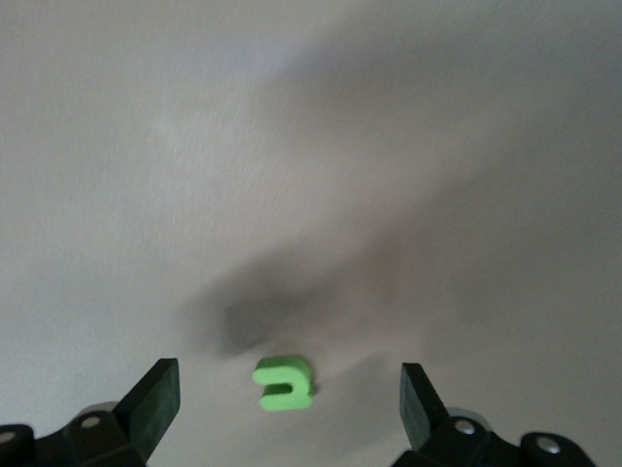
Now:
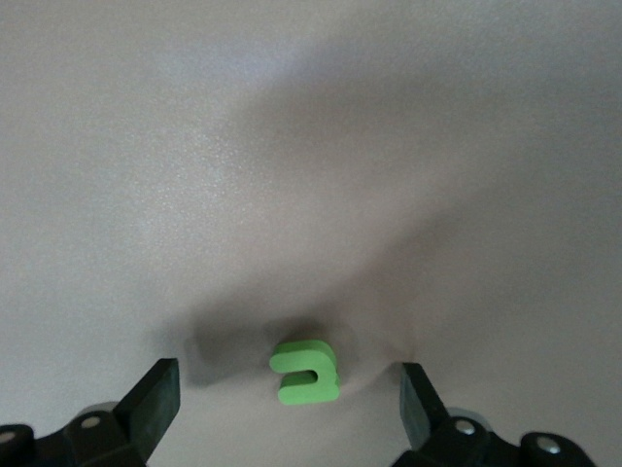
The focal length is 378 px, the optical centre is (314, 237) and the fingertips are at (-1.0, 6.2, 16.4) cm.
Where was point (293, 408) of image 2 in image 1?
[273, 412]
